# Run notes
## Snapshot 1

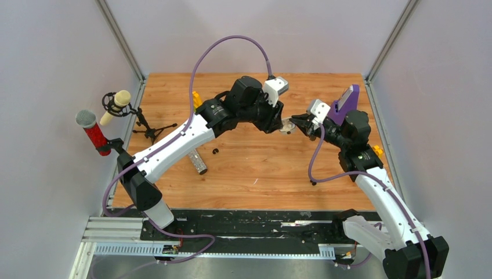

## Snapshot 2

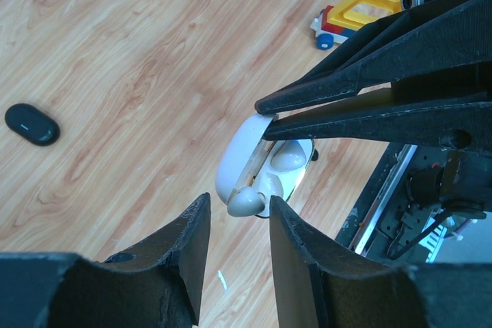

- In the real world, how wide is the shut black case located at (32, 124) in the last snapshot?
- 3.9 cm
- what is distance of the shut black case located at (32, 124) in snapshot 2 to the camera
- 36.6 cm
